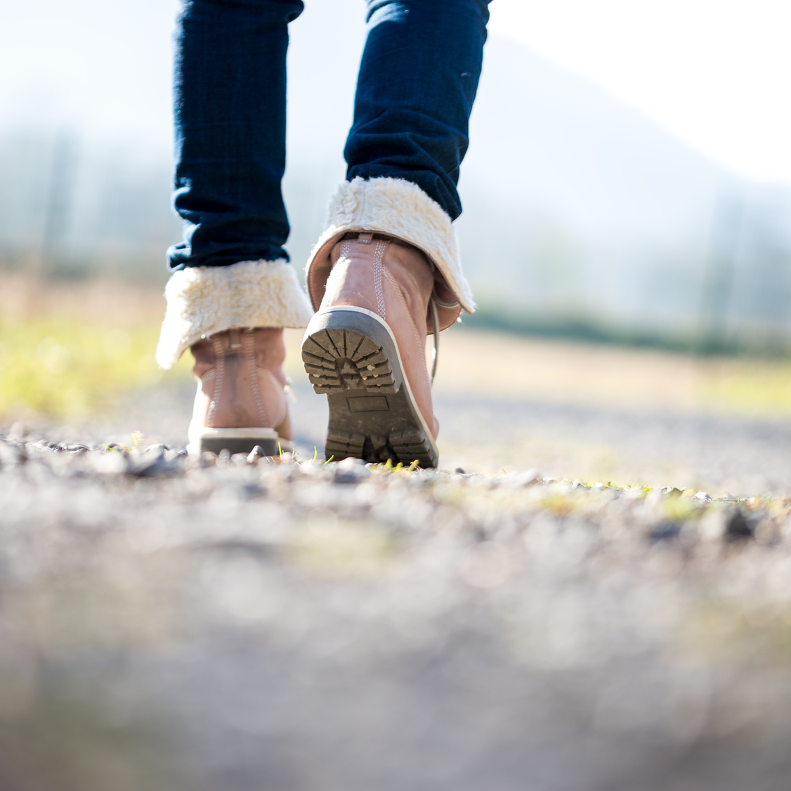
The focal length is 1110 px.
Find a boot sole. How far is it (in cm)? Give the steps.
Location: (365, 389)
Edges: (325, 311), (402, 463)
Size in the image = sqrt((402 - 325)**2 + (463 - 311)**2) = 170 px
Actual size ~ 12.3 cm
Distance = focal length * actual size / size in the image = 1110 * 12.3 / 170 = 80.3 cm
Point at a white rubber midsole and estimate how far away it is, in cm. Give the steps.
Location: (239, 434)
Edges: (198, 434), (287, 440)
Size in the image = sqrt((287 - 198)**2 + (440 - 434)**2) = 89 px
Actual size ~ 7.0 cm
Distance = focal length * actual size / size in the image = 1110 * 7.0 / 89 = 87.3 cm
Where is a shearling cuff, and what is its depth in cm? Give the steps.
Location: (398, 223)
Edges: (334, 192), (472, 293)
Size in the image = sqrt((472 - 334)**2 + (293 - 192)**2) = 171 px
Actual size ~ 12.3 cm
Distance = focal length * actual size / size in the image = 1110 * 12.3 / 171 = 79.8 cm
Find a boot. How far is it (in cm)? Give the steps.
Location: (382, 317)
Edges: (374, 459), (386, 179)
Size in the image = sqrt((386 - 374)**2 + (459 - 179)**2) = 280 px
Actual size ~ 20.5 cm
Distance = focal length * actual size / size in the image = 1110 * 20.5 / 280 = 81.3 cm
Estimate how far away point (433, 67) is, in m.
0.79
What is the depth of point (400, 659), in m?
0.45
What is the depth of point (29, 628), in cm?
44.3
